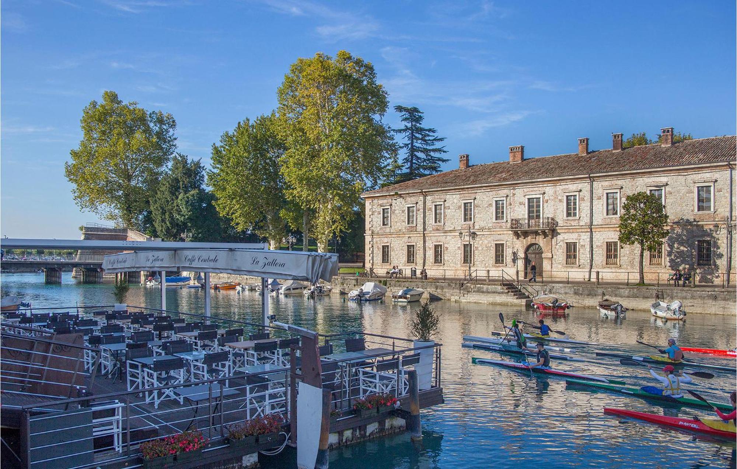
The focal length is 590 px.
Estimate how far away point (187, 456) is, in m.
8.62
